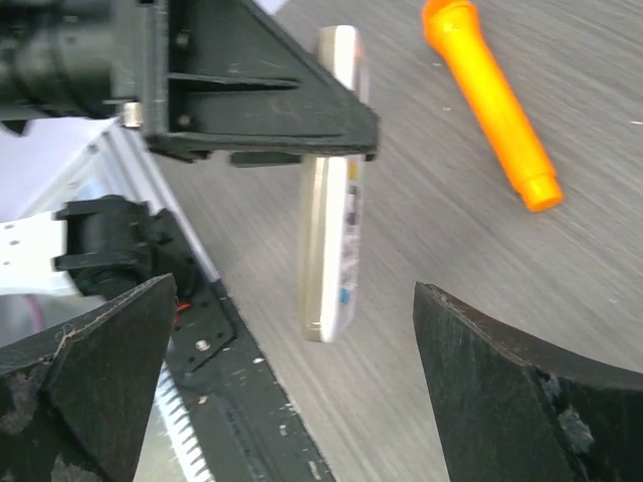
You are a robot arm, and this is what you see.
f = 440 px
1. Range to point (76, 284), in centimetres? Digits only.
35
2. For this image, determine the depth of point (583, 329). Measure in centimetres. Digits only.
32
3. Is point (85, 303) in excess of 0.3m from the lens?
Yes.
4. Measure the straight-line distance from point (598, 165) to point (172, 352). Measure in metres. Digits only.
0.43
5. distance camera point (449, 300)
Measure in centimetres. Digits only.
12
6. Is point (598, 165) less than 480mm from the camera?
Yes.
